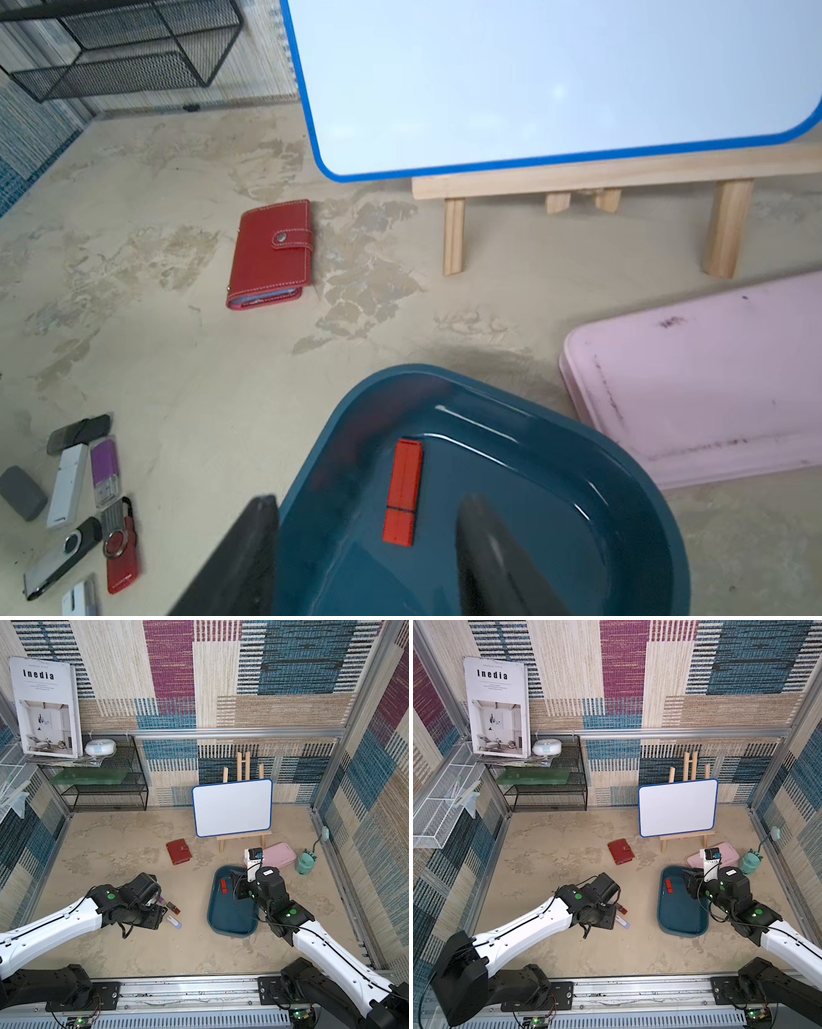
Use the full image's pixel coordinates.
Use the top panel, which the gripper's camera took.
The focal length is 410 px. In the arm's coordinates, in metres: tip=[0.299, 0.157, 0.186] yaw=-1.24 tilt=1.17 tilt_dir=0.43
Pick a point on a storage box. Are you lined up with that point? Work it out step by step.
Storage box: at (611, 497)
Going straight down, the gripper lands at: (445, 600)
Gap right in the image ~ 0.088 m
Gap up in the image ~ 0.034 m
Image right, in the arm's axes = (cos(yaw), sin(yaw)) = (cos(-1.24), sin(-1.24)) = (0.325, -0.946)
Image up, in the arm's axes = (-sin(yaw), cos(yaw)) = (0.946, 0.325)
Move = gap right * image right + gap up * image up = 0.088 * (0.325, -0.946) + 0.034 * (0.946, 0.325) = (0.061, -0.072) m
New position = tip + move = (0.299, 0.157) + (0.061, -0.072) = (0.360, 0.085) m
Distance to move = sqrt(0.061**2 + (-0.072)**2) = 0.094 m
Lined up (within 0.02 m)? 0.094 >= 0.02, so no
